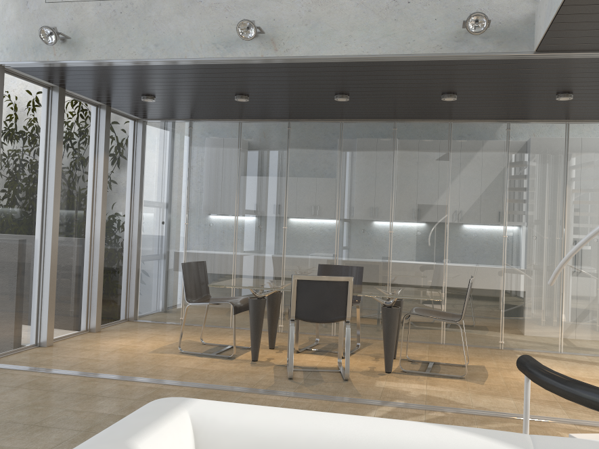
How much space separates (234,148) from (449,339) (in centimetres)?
360

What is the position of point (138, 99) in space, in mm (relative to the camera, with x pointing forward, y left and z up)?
(6714, 1796, 1401)

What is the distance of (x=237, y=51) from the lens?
4.88 m

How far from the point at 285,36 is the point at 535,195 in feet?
12.4

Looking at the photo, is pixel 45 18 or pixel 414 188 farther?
pixel 414 188

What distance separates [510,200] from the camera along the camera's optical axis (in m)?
6.99

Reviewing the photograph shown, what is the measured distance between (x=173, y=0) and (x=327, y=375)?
3532mm

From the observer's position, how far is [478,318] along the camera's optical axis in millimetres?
7071

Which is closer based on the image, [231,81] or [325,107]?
[231,81]

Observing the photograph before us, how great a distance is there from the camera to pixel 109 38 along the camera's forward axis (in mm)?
5132

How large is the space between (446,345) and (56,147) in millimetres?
4890

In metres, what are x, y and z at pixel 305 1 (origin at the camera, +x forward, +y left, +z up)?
(4.76, -0.05, 1.78)

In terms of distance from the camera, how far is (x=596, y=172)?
681cm

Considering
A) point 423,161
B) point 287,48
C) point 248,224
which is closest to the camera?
point 287,48

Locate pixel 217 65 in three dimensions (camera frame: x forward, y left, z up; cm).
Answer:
(513, 70, 136)

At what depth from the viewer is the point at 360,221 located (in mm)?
7407

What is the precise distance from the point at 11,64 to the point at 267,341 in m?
3.88

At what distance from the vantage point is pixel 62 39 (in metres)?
5.21

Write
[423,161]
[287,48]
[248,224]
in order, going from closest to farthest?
[287,48]
[423,161]
[248,224]

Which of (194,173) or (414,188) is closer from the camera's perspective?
(414,188)

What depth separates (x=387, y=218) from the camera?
24.0 ft

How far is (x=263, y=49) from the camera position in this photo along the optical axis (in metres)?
4.83

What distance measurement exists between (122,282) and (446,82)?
4.91m
